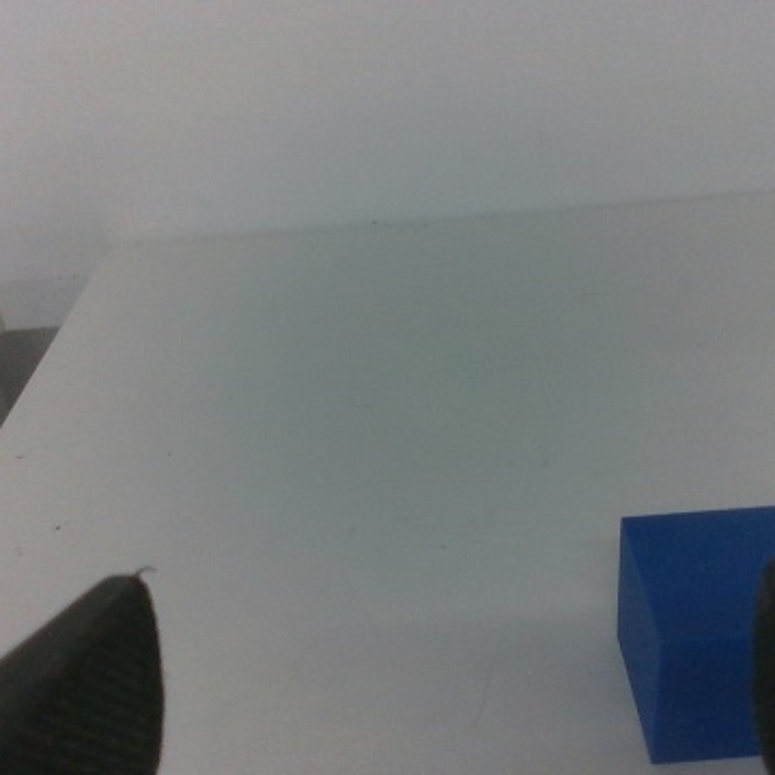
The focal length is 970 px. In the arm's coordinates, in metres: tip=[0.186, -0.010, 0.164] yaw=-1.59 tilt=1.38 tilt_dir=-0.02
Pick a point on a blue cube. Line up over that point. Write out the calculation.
Blue cube: pixel (715, 627)
Going straight down, the gripper lands: below the picture
Offset right in the picture ≈ 0.067 m
Offset up in the picture ≈ 0.095 m
Picture right, in the arm's axes = (cos(yaw), sin(yaw)) = (cos(-1.59), sin(-1.59)) = (-0.019, -1.000)
Picture up, in the arm's axes = (-sin(yaw), cos(yaw)) = (1.000, -0.019)
Move = offset right × picture right + offset up × picture up = 0.067 × (-0.019, -1.000) + 0.095 × (1.000, -0.019) = (0.094, -0.069) m
New position = tip + move = (0.186, -0.010) + (0.094, -0.069) = (0.280, -0.079) m
Length of the move = √(0.094² + (-0.069)²) = 0.117 m
Lined up to begin with (within 0.02 m)? 0.117 ≥ 0.02, so no
